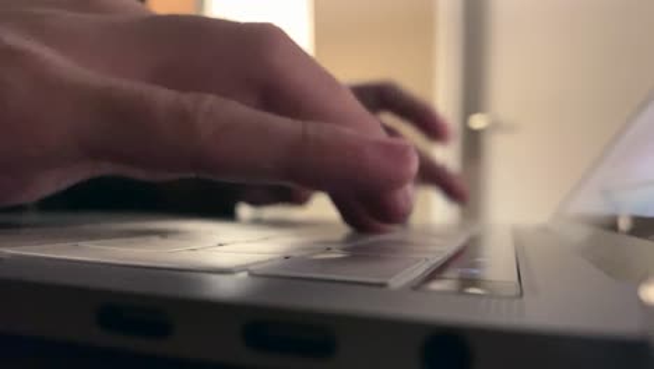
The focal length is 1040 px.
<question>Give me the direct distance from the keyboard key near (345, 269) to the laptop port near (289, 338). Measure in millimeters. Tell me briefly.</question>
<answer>Approximately 18 millimetres.</answer>
